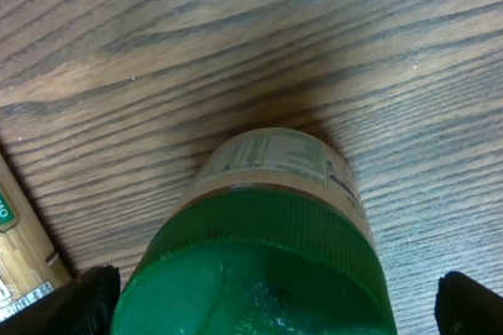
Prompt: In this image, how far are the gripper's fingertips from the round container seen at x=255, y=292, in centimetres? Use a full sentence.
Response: The gap from the gripper tips to the round container seen at x=255, y=292 is around 1.6 centimetres.

